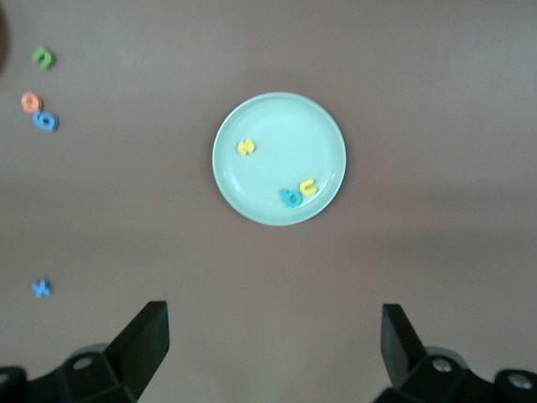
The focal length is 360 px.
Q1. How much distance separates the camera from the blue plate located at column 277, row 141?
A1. Estimated at 55 centimetres.

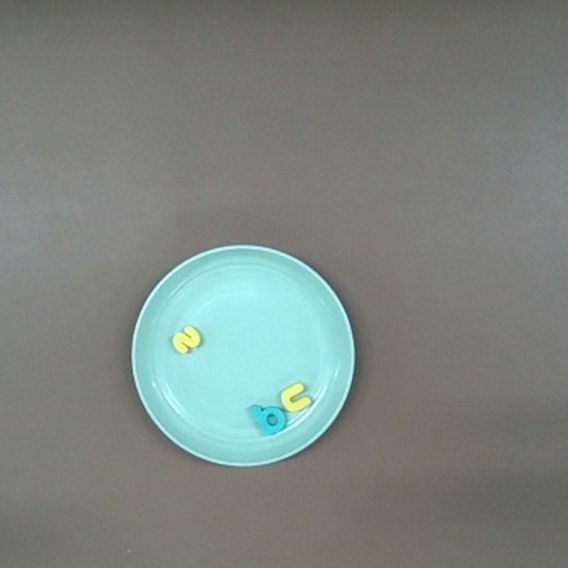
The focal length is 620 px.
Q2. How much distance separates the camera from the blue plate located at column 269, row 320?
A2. Estimated at 57 centimetres.

